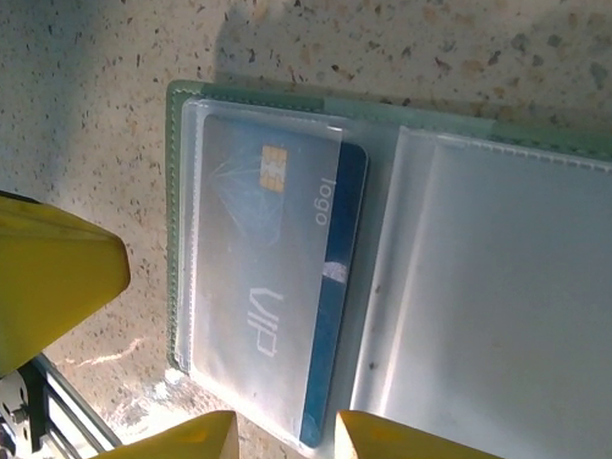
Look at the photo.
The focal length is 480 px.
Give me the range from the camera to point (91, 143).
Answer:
Judging by eye, point (91, 143) is 20.5 cm from the camera.
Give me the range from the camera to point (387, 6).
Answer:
Judging by eye, point (387, 6) is 10.9 cm from the camera.
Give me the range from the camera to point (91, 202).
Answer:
Judging by eye, point (91, 202) is 21.4 cm from the camera.
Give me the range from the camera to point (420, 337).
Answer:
Judging by eye, point (420, 337) is 10.6 cm from the camera.
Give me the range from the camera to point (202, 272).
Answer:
Judging by eye, point (202, 272) is 15.2 cm from the camera.
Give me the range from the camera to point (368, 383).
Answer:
Judging by eye, point (368, 383) is 11.8 cm from the camera.
